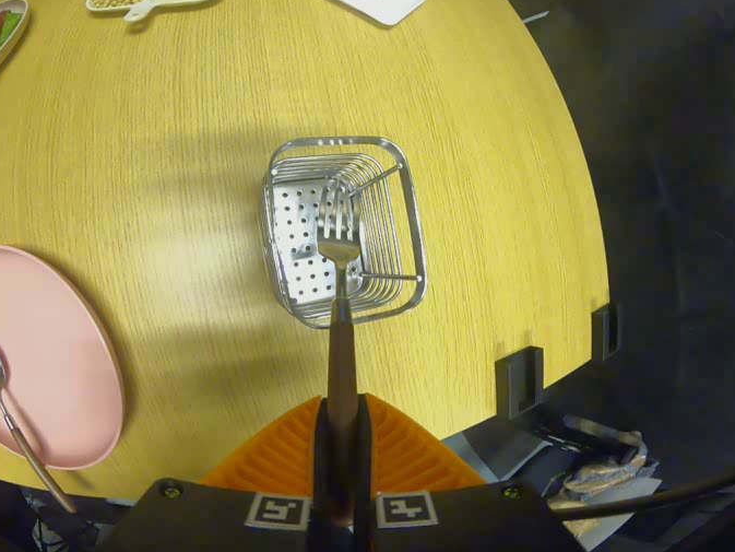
### For this image, is point (572, 175) less than 90cm away from the camera?
yes

### Where in the image can you see the oak-coloured table?
(187, 127)

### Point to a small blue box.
no small blue box in this image

### Taking depth into account, what's the distance between point (276, 140) and point (380, 286)?
roughly 16.1cm

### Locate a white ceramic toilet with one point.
not in view

